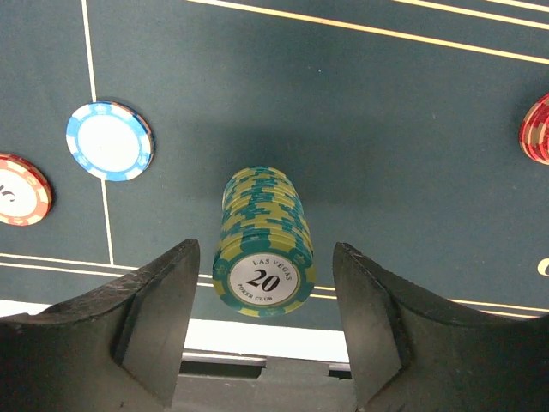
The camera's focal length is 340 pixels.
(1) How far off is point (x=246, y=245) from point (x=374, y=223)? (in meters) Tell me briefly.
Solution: approx 0.102m
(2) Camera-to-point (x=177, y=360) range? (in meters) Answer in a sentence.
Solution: It's 0.118m away.
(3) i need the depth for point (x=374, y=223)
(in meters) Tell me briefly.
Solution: About 0.197m from the camera.
